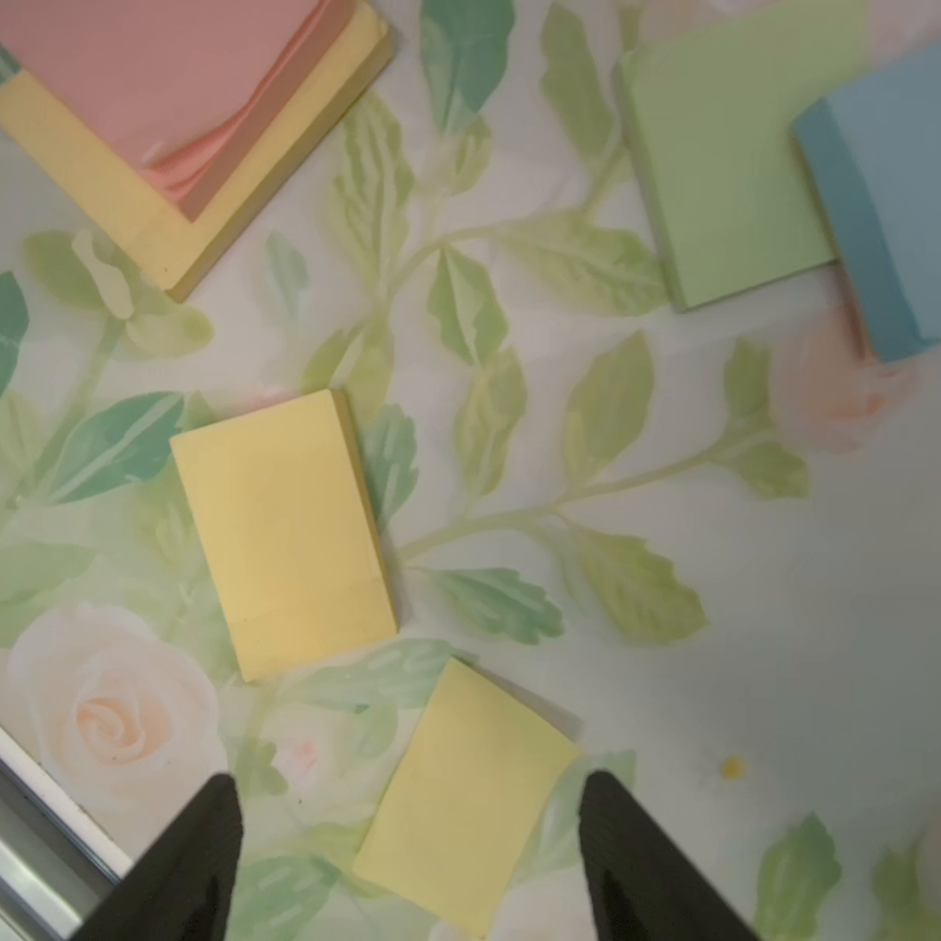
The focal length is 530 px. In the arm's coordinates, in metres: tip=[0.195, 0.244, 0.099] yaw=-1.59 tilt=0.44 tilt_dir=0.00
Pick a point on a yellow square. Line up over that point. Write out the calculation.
Yellow square: at (484, 762)
Where the gripper would land: (415, 641)
Offset right in the picture ≈ 0.024 m
Offset up in the picture ≈ -0.040 m
Picture right, in the arm's axes = (cos(yaw), sin(yaw)) = (cos(-1.59), sin(-1.59)) = (-0.019, -1.000)
Picture up, in the arm's axes = (-sin(yaw), cos(yaw)) = (1.000, -0.019)
Move = offset right × picture right + offset up × picture up = 0.024 × (-0.019, -1.000) + (-0.040) × (1.000, -0.019) = (-0.040, -0.023) m
Target = tip + move = (0.195, 0.244) + (-0.040, -0.023) = (0.155, 0.221) m
Length of the move = √((-0.040)² + (-0.023)²) = 0.046 m
Lined up already (within 0.02 m)? 0.046 ≥ 0.02, so no
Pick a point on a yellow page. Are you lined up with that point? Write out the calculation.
Yellow page: at (176, 246)
Where the gripper would land: (415, 641)
Offset right in the picture ≈ -0.077 m
Offset up in the picture ≈ 0.122 m
Picture right, in the arm's axes = (cos(yaw), sin(yaw)) = (cos(-1.59), sin(-1.59)) = (-0.019, -1.000)
Picture up, in the arm's axes = (-sin(yaw), cos(yaw)) = (1.000, -0.019)
Move = offset right × picture right + offset up × picture up = -0.077 × (-0.019, -1.000) + 0.122 × (1.000, -0.019) = (0.123, 0.075) m
Target = tip + move = (0.195, 0.244) + (0.123, 0.075) = (0.318, 0.319) m
Length of the move = √(0.123² + 0.075²) = 0.144 m
Lined up (within 0.02 m)? 0.144 ≥ 0.02, so no
